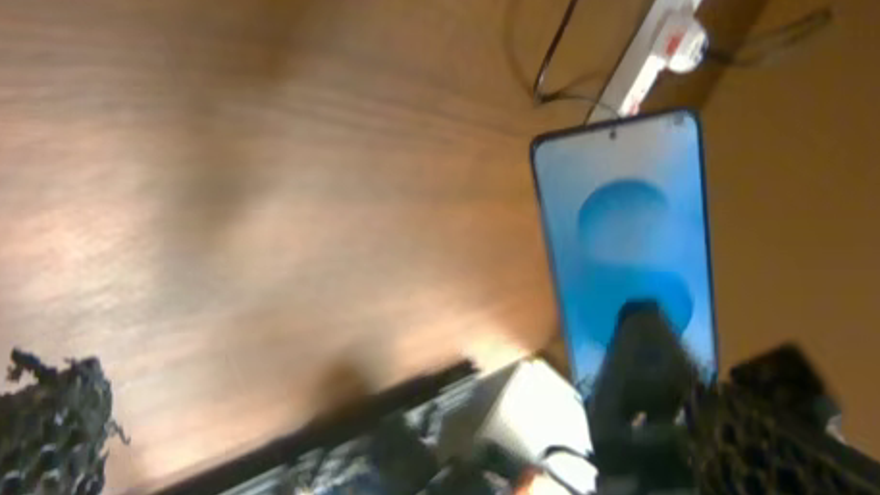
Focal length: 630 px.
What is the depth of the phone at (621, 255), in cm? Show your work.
Real size: about 8.0 cm
Endpoints: (551, 266), (707, 242)
Size in pixels = sqrt((707 - 551)^2 + (266 - 242)^2) = 158 px
Distance = focal length * real size / size in pixels = 630 * 8.0 / 158 = 31.9 cm
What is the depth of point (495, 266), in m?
0.711
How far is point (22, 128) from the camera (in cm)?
25.6
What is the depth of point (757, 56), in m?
0.941
